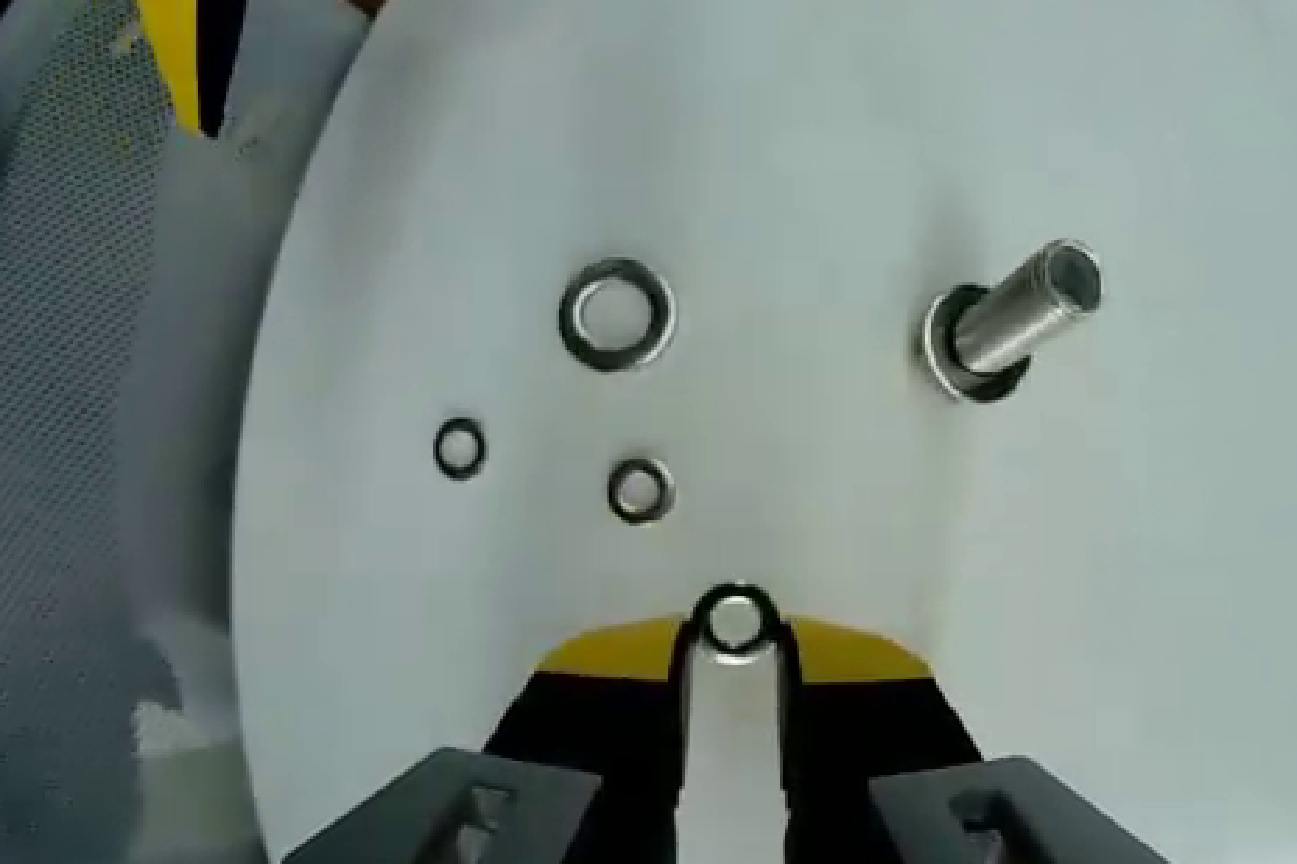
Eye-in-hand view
Prompt: What's the grasp width for the small washer at pixel [607, 272]?
Response: 3.5 cm.

Prompt: Please report the distance between the lens and the small washer at pixel [607, 272].
Response: 17.7 cm.

